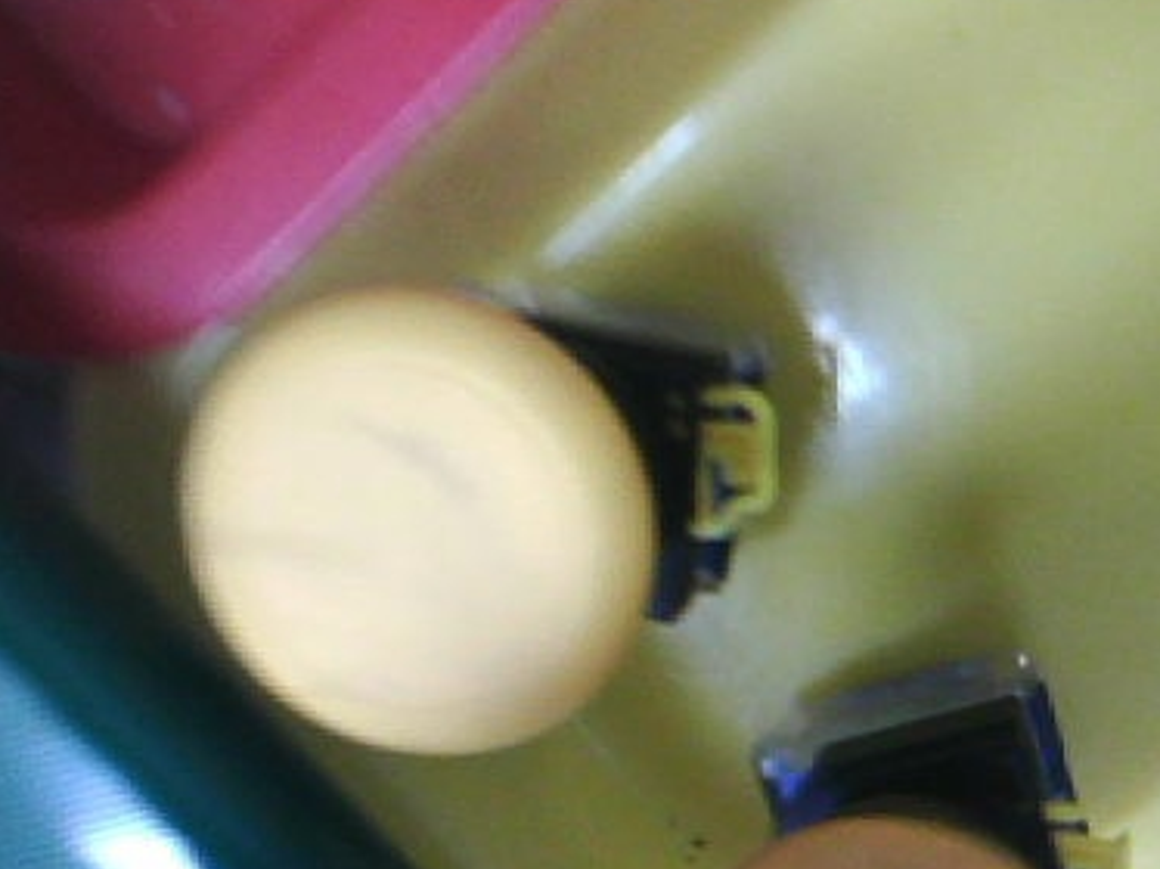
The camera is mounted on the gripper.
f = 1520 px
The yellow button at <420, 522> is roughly 4.0 centimeters across.
